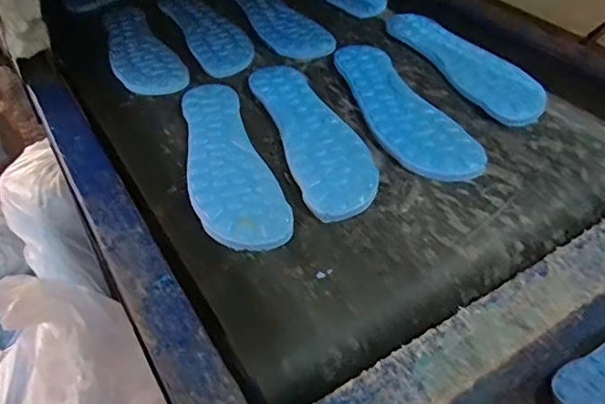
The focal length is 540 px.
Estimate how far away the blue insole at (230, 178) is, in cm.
53.8
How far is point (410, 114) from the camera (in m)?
0.576
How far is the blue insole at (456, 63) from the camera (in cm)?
63.8
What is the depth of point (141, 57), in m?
0.711
